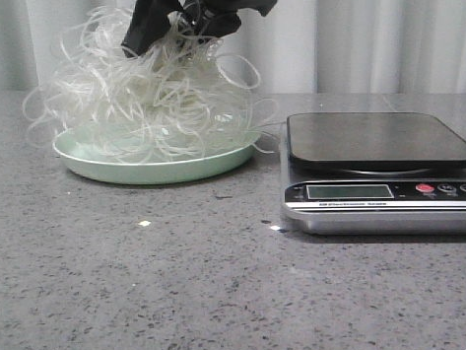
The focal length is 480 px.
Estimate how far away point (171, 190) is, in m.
0.378
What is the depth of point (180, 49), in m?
0.378
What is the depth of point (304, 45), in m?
0.733
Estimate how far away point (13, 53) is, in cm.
80.1
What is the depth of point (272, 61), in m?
0.778
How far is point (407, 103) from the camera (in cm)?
81.5
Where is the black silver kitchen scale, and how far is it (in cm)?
(372, 172), 34.0 cm
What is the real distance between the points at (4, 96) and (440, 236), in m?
0.776
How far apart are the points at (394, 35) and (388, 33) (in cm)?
1.0
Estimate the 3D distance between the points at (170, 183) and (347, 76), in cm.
53.2
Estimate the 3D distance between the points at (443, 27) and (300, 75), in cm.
25.2
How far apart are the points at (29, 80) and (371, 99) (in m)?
0.592
